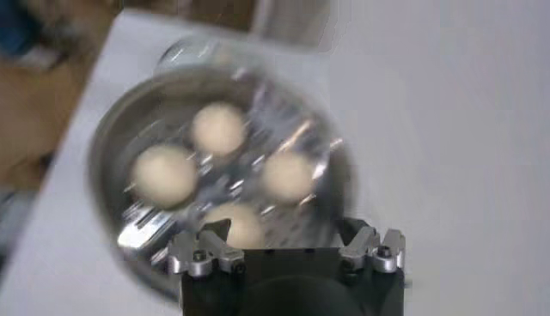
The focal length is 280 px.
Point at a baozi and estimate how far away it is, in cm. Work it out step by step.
Pixel: (218, 127)
Endpoints: (194, 141), (242, 117)
Apparent span = √((242 - 194)² + (141 - 117)²) = 54 px
Physical span ≈ 7.0 cm
Distance from the camera = focal length × physical span / apparent span = 280 × 7.0 / 54 = 36.3 cm
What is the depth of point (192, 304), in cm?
12.6
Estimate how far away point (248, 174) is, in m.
0.371
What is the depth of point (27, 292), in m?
0.342
